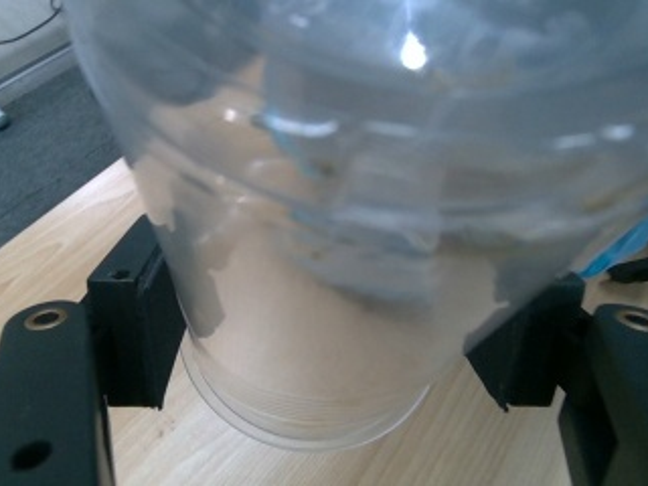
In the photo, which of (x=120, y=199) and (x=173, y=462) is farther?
(x=120, y=199)

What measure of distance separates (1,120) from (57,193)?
14.54 inches

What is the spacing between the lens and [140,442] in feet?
1.023

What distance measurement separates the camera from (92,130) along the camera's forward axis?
1.325 m

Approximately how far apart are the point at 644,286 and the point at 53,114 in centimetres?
156.8

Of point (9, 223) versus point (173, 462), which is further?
point (9, 223)

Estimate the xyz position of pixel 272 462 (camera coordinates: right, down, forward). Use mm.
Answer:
(-37, 157, 312)

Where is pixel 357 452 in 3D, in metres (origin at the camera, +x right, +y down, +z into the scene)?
(0.024, 0.151, 0.319)

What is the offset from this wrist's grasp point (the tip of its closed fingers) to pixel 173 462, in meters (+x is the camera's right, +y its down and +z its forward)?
(-0.109, 0.151, 0.193)

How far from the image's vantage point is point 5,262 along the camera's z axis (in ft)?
1.250

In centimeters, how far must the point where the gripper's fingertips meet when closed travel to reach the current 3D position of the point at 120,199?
37.6

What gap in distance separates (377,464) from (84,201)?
0.359 metres

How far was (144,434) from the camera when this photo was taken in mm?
315

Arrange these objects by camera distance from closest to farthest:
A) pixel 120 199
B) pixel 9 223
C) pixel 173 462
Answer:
1. pixel 173 462
2. pixel 120 199
3. pixel 9 223

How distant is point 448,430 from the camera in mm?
332

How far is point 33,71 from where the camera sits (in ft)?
4.798

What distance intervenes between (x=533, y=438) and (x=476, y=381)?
0.173 feet

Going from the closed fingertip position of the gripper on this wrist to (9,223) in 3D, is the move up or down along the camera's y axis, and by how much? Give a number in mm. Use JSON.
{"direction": "up", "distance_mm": 60}

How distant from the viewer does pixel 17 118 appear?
1.337m

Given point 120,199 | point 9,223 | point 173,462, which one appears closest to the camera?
point 173,462

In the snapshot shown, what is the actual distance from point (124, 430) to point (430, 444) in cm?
22.6

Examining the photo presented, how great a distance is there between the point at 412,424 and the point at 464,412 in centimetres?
4.2

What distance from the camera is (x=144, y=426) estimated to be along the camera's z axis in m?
0.318

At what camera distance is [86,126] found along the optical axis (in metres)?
1.335

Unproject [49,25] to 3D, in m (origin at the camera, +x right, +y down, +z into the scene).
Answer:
(-1.063, -0.845, 1.609)
